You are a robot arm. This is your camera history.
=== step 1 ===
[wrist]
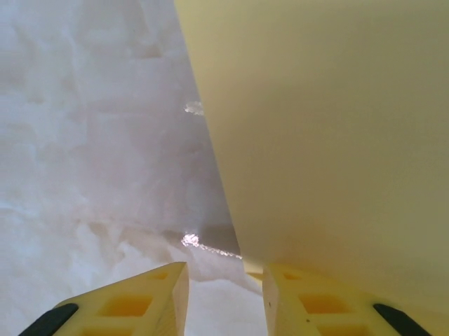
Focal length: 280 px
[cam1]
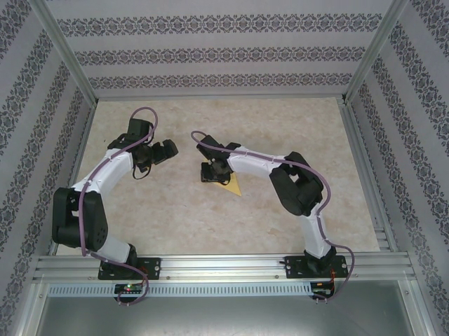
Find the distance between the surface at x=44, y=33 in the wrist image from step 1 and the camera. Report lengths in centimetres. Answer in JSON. {"value_cm": 10.4}
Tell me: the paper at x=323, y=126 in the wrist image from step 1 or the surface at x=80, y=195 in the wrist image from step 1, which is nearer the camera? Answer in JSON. {"value": "paper at x=323, y=126 in the wrist image from step 1"}
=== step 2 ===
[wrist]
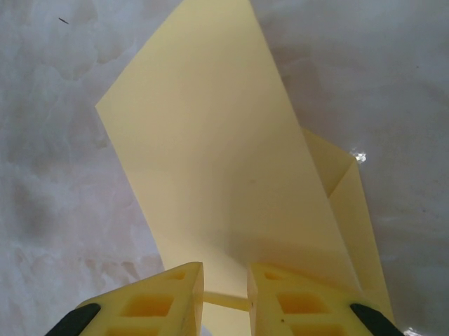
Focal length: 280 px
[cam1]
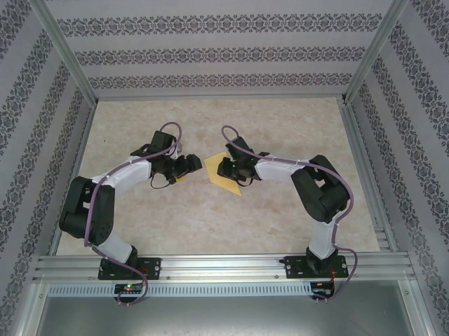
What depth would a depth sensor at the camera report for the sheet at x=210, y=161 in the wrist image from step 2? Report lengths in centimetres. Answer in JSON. {"value_cm": 9.5}
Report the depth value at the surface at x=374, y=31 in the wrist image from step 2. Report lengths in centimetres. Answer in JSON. {"value_cm": 8.3}
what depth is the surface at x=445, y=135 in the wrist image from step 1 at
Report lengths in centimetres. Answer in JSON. {"value_cm": 7.7}
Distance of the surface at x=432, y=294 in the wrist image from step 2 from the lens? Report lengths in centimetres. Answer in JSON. {"value_cm": 8.2}
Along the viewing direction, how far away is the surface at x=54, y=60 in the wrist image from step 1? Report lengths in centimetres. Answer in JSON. {"value_cm": 10.5}
